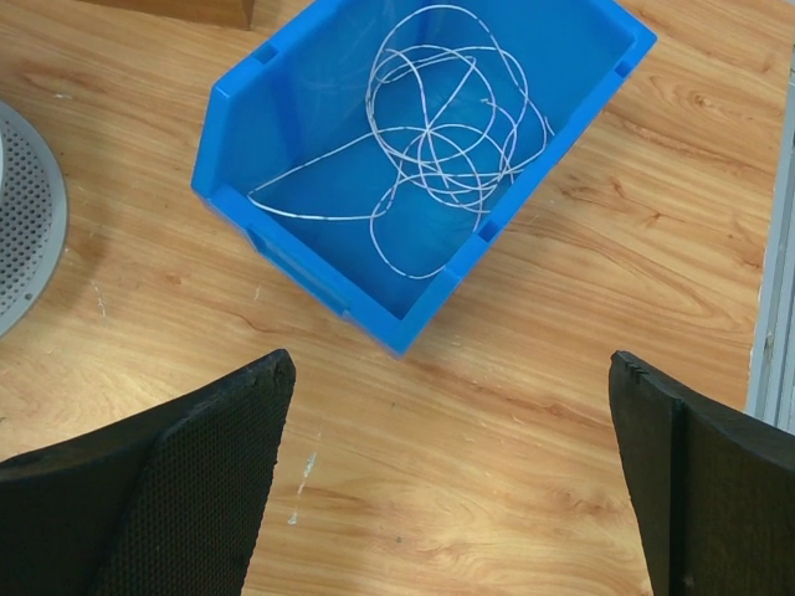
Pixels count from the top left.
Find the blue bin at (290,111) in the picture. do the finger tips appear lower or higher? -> lower
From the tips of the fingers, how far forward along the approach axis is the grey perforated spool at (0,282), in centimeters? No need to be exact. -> approx. 12 cm
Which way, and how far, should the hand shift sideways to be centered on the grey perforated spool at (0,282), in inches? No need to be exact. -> left by 10 in
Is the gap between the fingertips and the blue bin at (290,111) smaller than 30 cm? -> yep
